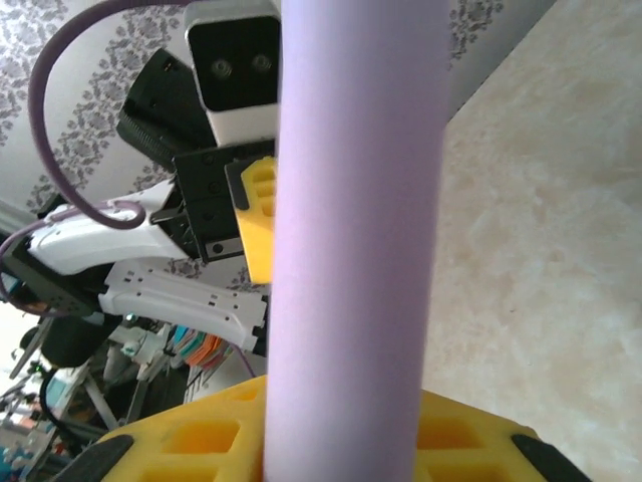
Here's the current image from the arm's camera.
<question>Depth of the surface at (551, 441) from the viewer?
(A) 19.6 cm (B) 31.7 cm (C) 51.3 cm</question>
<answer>B</answer>
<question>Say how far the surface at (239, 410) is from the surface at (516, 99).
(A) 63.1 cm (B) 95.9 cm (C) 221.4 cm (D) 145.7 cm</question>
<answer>A</answer>
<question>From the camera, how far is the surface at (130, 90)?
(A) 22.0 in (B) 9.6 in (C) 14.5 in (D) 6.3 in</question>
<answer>B</answer>
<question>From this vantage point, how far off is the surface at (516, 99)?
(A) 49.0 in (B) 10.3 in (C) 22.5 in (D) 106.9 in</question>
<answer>C</answer>
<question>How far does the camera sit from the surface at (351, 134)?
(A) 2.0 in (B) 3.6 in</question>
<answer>A</answer>
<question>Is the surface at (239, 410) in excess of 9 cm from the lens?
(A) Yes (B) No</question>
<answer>B</answer>
